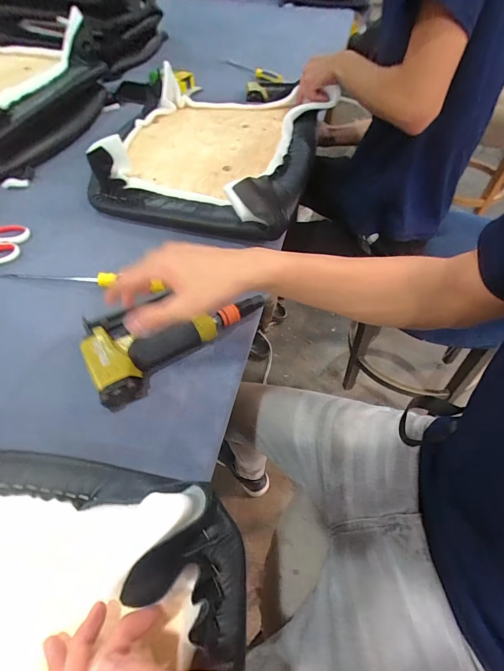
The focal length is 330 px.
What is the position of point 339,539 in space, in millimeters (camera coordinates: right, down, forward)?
(112, 261, 423)

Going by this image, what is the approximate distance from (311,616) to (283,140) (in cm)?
78.2

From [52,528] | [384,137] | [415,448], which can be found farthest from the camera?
[384,137]

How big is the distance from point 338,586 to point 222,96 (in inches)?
70.79

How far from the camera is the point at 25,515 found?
0.304 meters

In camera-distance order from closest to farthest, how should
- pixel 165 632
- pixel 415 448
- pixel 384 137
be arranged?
pixel 165 632
pixel 415 448
pixel 384 137

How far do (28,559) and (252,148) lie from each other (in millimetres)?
748

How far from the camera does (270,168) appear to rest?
24.24 inches

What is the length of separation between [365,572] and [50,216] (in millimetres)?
778

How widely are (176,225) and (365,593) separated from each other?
1.990 ft

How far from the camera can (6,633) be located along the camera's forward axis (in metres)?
0.269

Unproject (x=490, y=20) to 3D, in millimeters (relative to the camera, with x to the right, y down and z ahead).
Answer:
(330, -436, 458)

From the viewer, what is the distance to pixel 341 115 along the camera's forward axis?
80.6 cm

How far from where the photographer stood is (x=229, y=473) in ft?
3.507

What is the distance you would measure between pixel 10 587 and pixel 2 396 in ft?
0.783

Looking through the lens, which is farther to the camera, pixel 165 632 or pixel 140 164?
pixel 140 164

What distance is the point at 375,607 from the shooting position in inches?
13.79

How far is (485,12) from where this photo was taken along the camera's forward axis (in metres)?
0.443

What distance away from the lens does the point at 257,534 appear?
102.3 cm

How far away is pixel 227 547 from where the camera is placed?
0.305m

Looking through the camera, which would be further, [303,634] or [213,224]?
[213,224]

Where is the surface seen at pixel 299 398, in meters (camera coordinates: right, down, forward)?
(0.081, 0.108, 0.568)

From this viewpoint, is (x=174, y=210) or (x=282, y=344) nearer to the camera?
(x=174, y=210)
